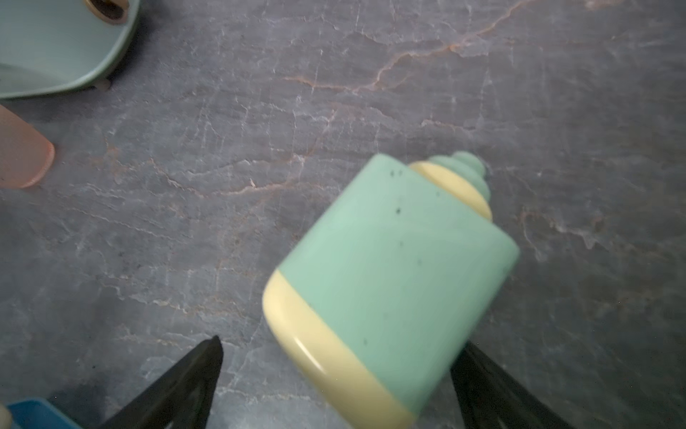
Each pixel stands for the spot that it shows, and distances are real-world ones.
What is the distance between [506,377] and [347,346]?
53mm

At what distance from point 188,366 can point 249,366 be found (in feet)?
0.242

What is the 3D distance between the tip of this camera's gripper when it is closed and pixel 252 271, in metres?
0.085

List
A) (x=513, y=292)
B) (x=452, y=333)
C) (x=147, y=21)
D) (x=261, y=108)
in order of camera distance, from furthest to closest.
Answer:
(x=147, y=21) → (x=261, y=108) → (x=513, y=292) → (x=452, y=333)

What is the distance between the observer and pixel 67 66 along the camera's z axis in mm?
213

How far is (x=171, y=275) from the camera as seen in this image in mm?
168

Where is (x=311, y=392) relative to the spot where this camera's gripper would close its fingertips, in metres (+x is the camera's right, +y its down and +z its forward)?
(-0.014, 0.040, 0.035)

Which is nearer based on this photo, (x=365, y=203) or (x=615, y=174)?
(x=365, y=203)

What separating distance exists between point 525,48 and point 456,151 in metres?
0.092

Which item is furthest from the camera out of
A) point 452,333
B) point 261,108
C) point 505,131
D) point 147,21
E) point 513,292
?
point 147,21

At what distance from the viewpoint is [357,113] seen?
7.07 inches

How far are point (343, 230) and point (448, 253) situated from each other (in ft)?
0.100

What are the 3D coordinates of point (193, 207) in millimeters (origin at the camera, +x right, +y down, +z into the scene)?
(-108, -5, 181)

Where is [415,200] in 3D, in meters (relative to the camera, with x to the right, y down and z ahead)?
(0.024, -0.004, 0.073)

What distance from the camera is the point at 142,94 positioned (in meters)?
0.233

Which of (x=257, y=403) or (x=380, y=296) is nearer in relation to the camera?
(x=380, y=296)

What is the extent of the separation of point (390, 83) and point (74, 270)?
278 millimetres

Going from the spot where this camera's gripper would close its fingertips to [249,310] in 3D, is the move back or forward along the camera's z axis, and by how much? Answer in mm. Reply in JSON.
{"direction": "forward", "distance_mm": 54}

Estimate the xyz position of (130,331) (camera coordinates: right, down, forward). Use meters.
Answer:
(-0.138, 0.074, 0.160)

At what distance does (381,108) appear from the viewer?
0.581 ft

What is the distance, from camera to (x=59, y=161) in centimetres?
22.6

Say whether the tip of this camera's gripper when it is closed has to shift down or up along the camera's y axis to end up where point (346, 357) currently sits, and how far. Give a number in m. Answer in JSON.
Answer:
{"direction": "up", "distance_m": 0.017}

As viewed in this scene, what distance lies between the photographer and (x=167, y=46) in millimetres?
249

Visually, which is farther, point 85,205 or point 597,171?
point 85,205

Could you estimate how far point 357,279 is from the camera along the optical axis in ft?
0.219

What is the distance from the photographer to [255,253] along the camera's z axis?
0.161 meters

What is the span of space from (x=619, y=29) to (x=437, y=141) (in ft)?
0.463
